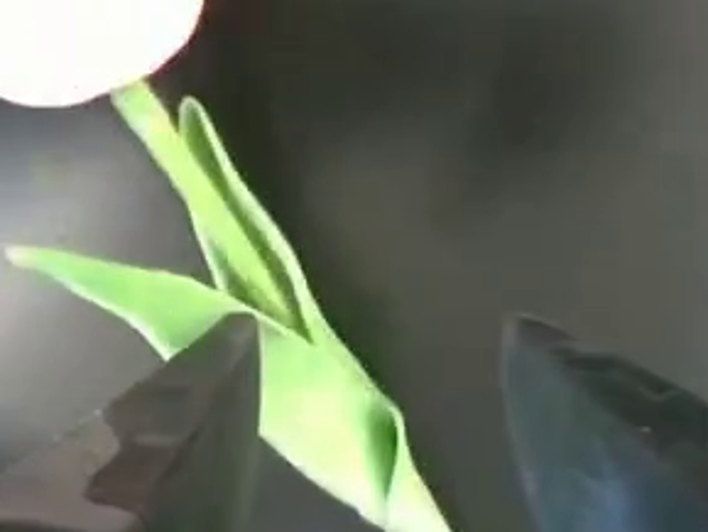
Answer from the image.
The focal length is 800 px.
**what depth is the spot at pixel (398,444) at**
13.7 centimeters

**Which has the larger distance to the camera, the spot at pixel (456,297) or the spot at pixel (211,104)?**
the spot at pixel (456,297)

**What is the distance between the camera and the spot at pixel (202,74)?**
12.1 centimeters

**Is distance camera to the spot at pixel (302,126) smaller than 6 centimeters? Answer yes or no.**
no

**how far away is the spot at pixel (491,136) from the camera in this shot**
12.9 centimeters

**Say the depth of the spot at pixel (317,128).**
12.6 centimeters

